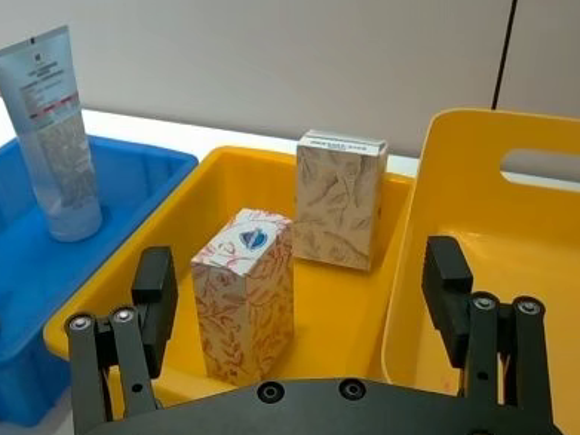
camera-nearest of the spot at pixel x=12, y=164 and the spot at pixel x=254, y=20	spot at pixel x=12, y=164
sensor-to-spot at pixel x=214, y=250 distance (centimetres)	33.4
the spot at pixel x=276, y=110 → the spot at pixel x=55, y=308 length (centimetres)	38.8
point-to-point distance the spot at pixel x=561, y=97–the spot at pixel x=214, y=250 (centimetres)	40.6
